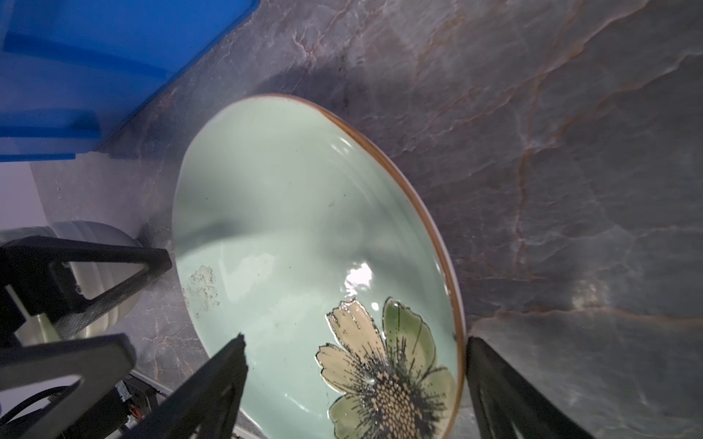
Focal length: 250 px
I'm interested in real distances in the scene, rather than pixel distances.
The distance from the spot at <148, 130> to the spot at <303, 280> is 216mm.
Looking through the camera, the spot at <251, 89> is about 158mm away.
Measured from the camera, the closer of the spot at <286, 78> and the spot at <148, 130> is the spot at <286, 78>.
The distance from the camera to the spot at <480, 247> comes out to 108mm.
